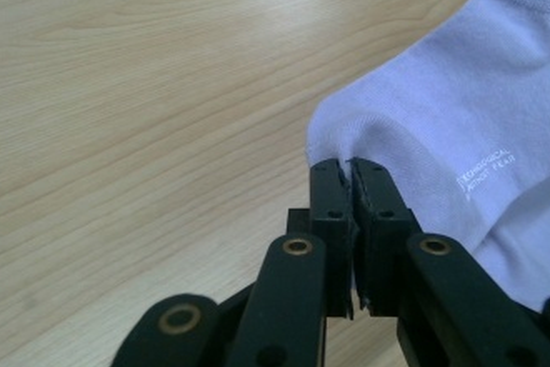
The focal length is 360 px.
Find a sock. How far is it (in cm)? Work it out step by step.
Pixel: (500, 100)
Edges: (435, 31), (544, 179)
Apparent size = sqrt((544 - 435)**2 + (179 - 31)**2) = 184 px
Actual size ~ 7.6 cm
Depth = focal length * actual size / apparent size = 360 * 7.6 / 184 = 14.9 cm
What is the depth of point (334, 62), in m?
0.24
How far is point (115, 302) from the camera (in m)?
0.16
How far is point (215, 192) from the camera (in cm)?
19.2
